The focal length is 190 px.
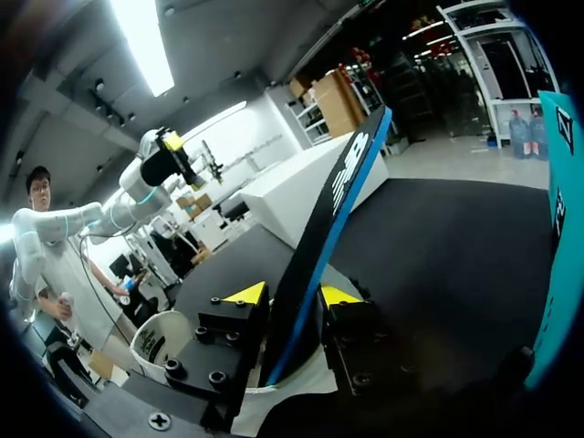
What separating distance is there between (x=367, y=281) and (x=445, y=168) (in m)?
2.259

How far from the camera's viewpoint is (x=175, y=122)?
12.455ft

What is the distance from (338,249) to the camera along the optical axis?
33.2 centimetres

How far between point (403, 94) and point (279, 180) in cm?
426.6

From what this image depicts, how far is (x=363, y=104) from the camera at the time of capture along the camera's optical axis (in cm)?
271.9

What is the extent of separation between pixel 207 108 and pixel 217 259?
190.67 inches

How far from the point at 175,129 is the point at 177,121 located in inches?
7.77

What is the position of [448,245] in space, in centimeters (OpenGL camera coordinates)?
(20.3, -4.0, -19.1)

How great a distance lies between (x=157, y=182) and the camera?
338mm

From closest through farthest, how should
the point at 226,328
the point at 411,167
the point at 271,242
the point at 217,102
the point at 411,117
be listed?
1. the point at 226,328
2. the point at 271,242
3. the point at 411,167
4. the point at 411,117
5. the point at 217,102

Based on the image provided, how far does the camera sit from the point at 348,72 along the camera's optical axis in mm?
2489

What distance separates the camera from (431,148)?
227.2cm

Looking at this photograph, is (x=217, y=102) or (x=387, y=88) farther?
(x=217, y=102)

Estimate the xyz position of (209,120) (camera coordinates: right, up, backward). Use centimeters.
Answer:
(-208.1, 234.1, -406.2)

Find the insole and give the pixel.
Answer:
(343, 191)

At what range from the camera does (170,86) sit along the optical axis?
5.422ft

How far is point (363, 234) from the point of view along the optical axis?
12.96 inches

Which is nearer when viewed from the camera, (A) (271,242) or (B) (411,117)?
(A) (271,242)
